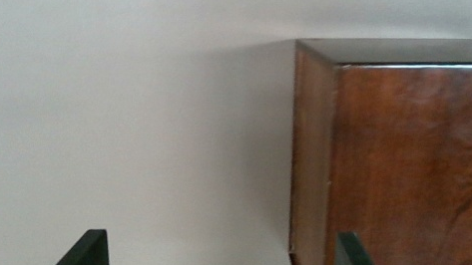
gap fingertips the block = 264 millimetres.
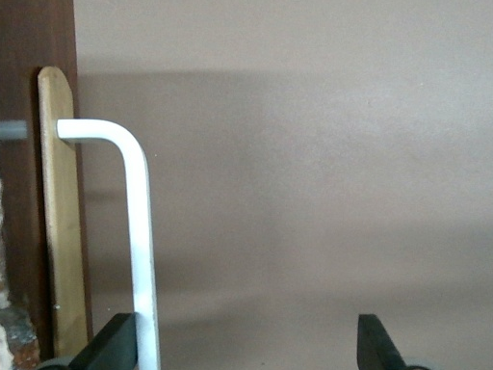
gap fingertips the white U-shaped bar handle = 114 millimetres.
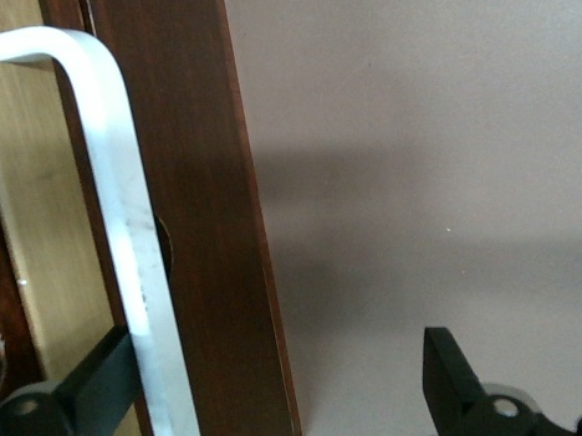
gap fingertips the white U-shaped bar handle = 111 millimetres.
